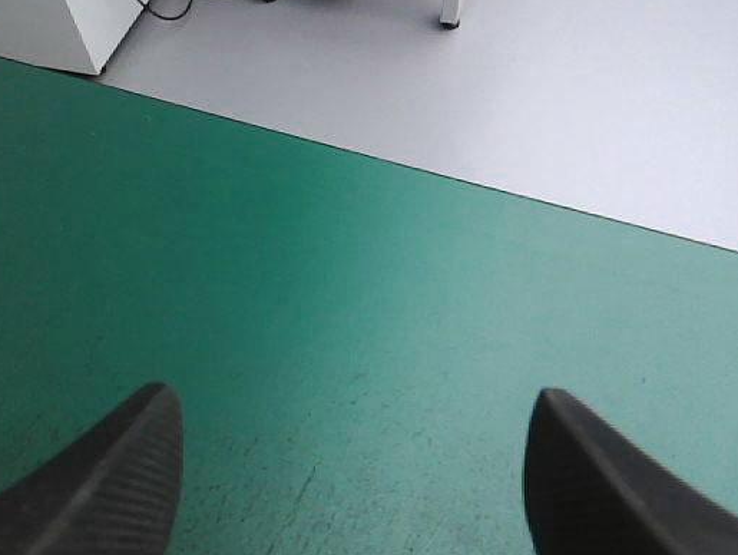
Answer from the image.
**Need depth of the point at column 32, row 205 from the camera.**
62.6cm

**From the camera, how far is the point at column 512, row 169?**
142.1cm

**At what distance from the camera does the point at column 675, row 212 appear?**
134.4cm

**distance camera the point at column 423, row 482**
48.3cm

